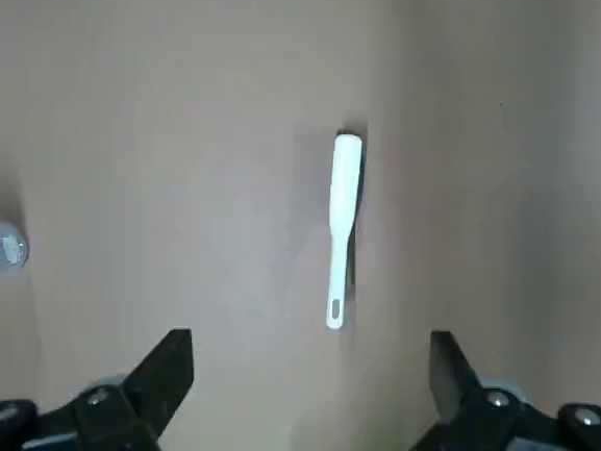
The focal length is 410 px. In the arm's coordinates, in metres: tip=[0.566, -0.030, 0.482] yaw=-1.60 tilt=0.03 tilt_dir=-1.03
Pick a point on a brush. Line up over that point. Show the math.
Brush: pixel (344, 221)
Spot straight below the gripper: (327, 205)
Error right in the picture ≈ 0.025 m
Error up in the picture ≈ -0.017 m
Picture right, in the arm's axes = (cos(yaw), sin(yaw)) = (cos(-1.60), sin(-1.60)) = (-0.029, -1.000)
Picture up, in the arm's axes = (-sin(yaw), cos(yaw)) = (1.000, -0.029)
Move = error right × picture right + error up × picture up = 0.025 × (-0.029, -1.000) + (-0.017) × (1.000, -0.029) = (-0.018, -0.025) m
Goal = tip + move = (0.566, -0.030) + (-0.018, -0.025) = (0.548, -0.055) m
Length of the move = √((-0.018)² + (-0.025)²) = 0.031 m
Lined up before moving (within 0.02 m)? 0.031 ≥ 0.02, so no
